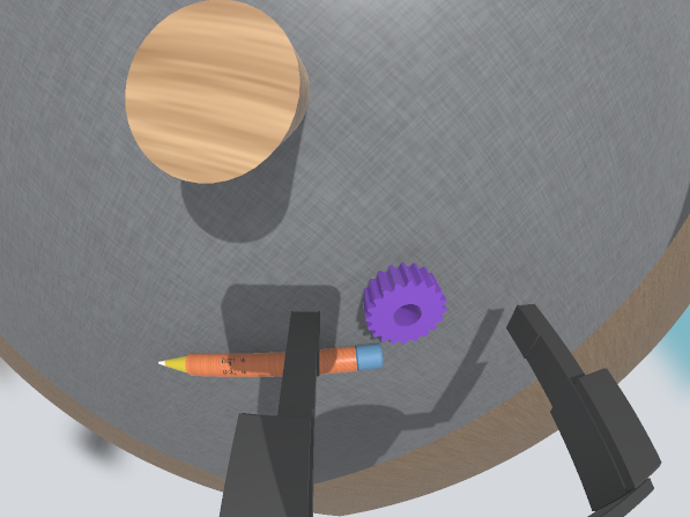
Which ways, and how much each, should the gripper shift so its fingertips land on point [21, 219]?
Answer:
Left by 25.3 centimetres / up by 5.2 centimetres / forward by 1.9 centimetres
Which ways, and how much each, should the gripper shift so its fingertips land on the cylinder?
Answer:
Left by 7.3 centimetres / up by 9.6 centimetres / back by 2.6 centimetres
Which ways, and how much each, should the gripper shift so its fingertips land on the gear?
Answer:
Left by 1.4 centimetres / up by 1.4 centimetres / forward by 0.4 centimetres
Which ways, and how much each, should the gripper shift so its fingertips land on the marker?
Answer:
Left by 7.5 centimetres / down by 3.7 centimetres / forward by 0.7 centimetres
